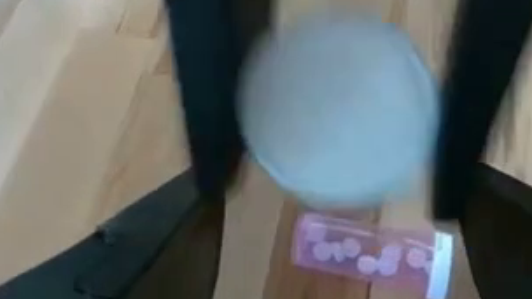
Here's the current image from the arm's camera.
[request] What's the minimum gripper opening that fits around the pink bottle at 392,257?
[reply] 2.3 centimetres
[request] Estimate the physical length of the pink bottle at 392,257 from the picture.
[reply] 6.7 centimetres
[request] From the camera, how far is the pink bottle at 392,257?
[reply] 23.7 centimetres
